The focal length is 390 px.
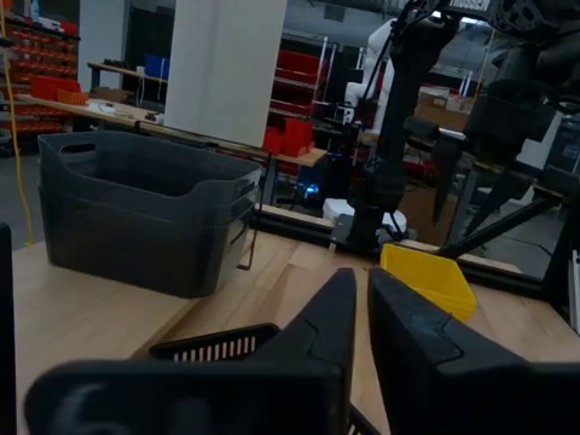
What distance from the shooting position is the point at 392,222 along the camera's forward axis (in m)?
0.777

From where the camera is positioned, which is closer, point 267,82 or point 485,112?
point 485,112

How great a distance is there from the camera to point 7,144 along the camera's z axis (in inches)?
150.86

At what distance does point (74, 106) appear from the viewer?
2.547 m

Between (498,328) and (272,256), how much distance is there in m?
0.374

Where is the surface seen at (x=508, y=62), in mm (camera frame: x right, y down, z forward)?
(229, -164, 389)

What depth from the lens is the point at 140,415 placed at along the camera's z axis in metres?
0.035

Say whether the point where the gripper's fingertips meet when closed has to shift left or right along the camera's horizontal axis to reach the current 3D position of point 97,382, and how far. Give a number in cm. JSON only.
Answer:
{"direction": "left", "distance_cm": 3.8}

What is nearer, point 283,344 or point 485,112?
point 283,344

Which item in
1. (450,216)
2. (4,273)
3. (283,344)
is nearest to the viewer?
(283,344)

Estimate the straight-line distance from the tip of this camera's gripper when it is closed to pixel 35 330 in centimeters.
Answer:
32.1

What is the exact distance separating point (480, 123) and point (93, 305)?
41.2cm

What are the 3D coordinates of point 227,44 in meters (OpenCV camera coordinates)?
(-0.088, -0.249, 0.575)

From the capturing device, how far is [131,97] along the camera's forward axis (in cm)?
348.3

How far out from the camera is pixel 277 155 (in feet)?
7.240

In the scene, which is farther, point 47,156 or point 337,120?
point 337,120

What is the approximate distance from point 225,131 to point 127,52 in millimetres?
4401

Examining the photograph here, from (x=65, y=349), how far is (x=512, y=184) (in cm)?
42.4

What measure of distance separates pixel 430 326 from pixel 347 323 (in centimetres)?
1.5

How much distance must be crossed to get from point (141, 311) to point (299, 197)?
2.924 metres

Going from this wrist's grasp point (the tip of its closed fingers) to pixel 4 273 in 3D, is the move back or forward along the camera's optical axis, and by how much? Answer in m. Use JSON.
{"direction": "forward", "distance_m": 0.077}

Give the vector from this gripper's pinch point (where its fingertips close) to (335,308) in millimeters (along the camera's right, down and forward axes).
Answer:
(-12, -2, -30)

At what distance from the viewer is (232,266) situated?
53.0cm

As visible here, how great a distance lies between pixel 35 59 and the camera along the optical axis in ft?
12.508

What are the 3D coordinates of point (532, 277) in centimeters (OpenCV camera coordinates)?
(46.8, 11.6, 70.7)

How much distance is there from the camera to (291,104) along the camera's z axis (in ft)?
11.593

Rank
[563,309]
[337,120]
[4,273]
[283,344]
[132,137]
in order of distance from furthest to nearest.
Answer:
[337,120], [563,309], [132,137], [4,273], [283,344]
